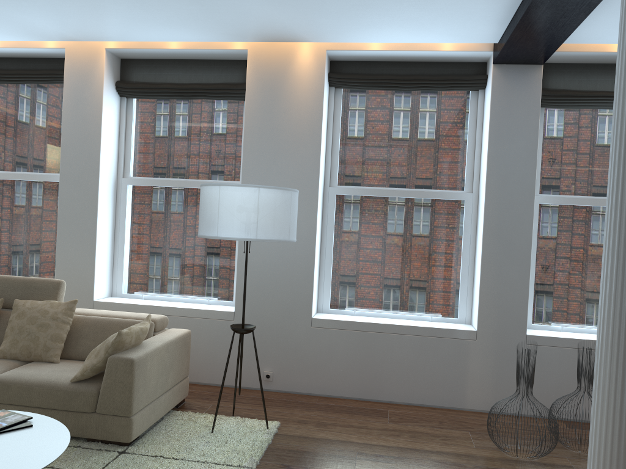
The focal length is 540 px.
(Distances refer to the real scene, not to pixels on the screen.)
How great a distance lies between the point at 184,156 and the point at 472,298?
119 inches

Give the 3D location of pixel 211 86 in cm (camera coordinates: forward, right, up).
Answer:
(505, -95, 138)

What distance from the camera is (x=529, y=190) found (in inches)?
175

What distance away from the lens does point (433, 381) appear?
4578mm

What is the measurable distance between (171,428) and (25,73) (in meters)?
3.78

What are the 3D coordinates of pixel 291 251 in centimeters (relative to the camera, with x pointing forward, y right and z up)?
(474, -18, -15)

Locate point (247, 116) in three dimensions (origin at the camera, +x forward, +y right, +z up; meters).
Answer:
(4.78, -0.58, 1.04)

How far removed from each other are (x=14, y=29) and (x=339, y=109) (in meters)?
2.85

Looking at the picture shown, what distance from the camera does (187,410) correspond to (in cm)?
420

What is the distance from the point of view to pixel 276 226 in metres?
3.60

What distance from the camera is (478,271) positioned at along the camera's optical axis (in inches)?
182

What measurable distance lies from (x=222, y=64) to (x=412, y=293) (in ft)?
9.11

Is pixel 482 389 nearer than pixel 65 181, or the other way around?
pixel 482 389

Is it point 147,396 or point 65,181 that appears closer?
point 147,396

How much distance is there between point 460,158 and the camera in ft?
16.0

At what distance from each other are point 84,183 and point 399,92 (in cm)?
302

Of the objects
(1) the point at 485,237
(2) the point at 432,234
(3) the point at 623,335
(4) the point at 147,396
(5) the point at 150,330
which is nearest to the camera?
(3) the point at 623,335

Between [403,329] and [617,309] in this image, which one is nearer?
[617,309]

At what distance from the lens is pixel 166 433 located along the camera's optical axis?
3678 millimetres

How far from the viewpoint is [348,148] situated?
5.03 metres

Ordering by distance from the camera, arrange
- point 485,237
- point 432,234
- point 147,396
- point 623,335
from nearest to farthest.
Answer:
point 623,335 < point 147,396 < point 485,237 < point 432,234

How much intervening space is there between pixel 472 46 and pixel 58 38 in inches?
140

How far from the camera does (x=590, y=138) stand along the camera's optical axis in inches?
186
